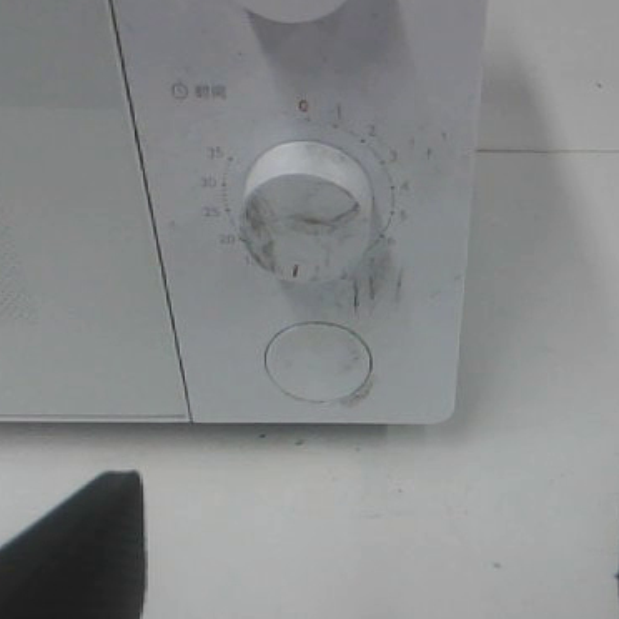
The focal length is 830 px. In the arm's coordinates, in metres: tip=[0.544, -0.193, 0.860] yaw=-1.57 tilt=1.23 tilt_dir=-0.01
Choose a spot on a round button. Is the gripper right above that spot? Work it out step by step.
Round button: at (318, 361)
Where the gripper would land: below the picture
Gap right in the picture ~ -0.017 m
Gap up in the picture ~ 0.130 m
Picture right, in the arm's axes = (cos(yaw), sin(yaw)) = (cos(-1.57), sin(-1.57)) = (0.001, -1.000)
Picture up, in the arm's axes = (-sin(yaw), cos(yaw)) = (1.000, 0.001)
Move = gap right * picture right + gap up * picture up = -0.017 * (0.001, -1.000) + 0.130 * (1.000, 0.001) = (0.130, 0.017) m
Target = tip + move = (0.544, -0.193) + (0.130, 0.017) = (0.674, -0.176) m
Distance to move = sqrt(0.130**2 + 0.017**2) = 0.131 m
Lined up (within 0.02 m)? 0.131 >= 0.02, so no
